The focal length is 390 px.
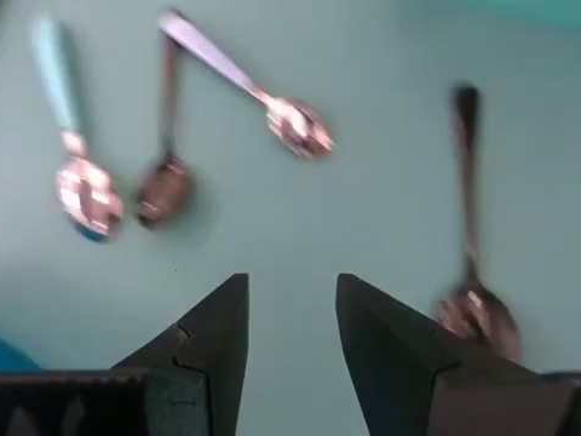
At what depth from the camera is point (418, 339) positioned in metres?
0.07

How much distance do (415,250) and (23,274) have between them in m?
0.26

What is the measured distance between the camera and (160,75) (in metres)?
0.27

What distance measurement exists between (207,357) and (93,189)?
234 mm

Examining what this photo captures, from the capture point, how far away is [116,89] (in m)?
0.28

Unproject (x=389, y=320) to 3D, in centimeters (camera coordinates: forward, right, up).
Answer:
(7.7, 1.9, -2.0)

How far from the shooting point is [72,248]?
0.838 feet

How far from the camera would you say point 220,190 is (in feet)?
0.82

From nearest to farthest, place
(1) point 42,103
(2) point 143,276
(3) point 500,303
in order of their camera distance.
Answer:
(3) point 500,303 < (2) point 143,276 < (1) point 42,103

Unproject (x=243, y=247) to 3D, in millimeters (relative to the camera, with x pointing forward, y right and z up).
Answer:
(239, -29, -18)

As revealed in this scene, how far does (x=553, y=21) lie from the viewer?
0.787 feet

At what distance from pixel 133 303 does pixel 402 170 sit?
0.18 m

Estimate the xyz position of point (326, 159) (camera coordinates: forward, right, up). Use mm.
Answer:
(243, 21, 36)

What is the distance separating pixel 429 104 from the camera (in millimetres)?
241

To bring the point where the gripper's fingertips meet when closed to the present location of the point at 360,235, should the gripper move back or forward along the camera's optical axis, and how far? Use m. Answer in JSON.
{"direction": "forward", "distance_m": 0.121}

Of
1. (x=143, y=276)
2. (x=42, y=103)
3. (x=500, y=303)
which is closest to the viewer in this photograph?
(x=500, y=303)

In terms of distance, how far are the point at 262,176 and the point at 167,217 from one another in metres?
0.07

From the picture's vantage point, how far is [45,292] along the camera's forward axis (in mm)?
251

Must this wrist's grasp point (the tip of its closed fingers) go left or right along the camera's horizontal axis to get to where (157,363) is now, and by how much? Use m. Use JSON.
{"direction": "left", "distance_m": 0.021}

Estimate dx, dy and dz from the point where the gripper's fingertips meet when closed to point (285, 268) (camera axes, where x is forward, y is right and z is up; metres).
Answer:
(0.123, -0.005, -0.010)

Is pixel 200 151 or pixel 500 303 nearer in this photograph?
pixel 500 303

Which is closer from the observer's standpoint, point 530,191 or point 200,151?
point 530,191

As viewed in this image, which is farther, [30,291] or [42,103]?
[42,103]

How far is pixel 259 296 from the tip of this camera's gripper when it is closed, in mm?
126

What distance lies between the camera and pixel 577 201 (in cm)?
21.8

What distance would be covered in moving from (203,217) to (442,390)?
20.6cm

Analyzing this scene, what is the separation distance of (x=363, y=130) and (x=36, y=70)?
256 millimetres
